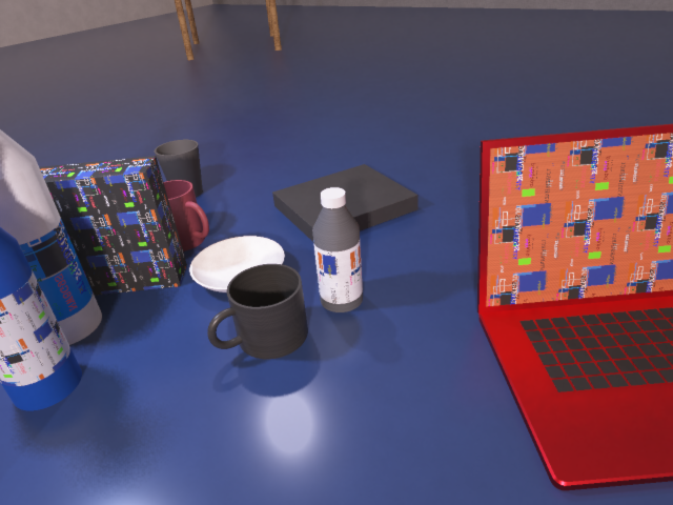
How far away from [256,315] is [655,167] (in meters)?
0.486

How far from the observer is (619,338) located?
1.872ft

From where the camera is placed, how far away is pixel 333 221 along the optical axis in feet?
1.968

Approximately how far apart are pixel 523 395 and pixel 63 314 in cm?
55.4

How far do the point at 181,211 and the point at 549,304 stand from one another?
55.6cm

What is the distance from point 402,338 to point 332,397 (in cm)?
12.2

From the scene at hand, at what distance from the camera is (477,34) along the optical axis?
2.160m

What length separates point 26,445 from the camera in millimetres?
520

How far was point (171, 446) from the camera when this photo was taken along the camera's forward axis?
1.661 feet

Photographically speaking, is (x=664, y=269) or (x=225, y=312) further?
(x=664, y=269)

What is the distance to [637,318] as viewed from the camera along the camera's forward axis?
596mm

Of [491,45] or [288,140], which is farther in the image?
[491,45]

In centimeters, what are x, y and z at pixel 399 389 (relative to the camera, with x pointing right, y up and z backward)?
(6.9, -15.1, -54.7)

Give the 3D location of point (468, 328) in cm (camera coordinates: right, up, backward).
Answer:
(16.5, -9.5, -62.0)

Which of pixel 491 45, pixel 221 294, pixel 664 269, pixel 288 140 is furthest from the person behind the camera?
pixel 491 45

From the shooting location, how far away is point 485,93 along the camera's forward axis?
4.715 ft

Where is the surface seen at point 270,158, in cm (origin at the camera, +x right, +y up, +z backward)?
(-15.1, 21.6, -113.7)

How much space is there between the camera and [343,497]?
0.449 m

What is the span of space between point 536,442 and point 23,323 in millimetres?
523

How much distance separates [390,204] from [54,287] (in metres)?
0.513

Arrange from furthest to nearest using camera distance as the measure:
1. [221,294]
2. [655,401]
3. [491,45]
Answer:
[491,45] → [221,294] → [655,401]

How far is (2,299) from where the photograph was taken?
48.6 cm
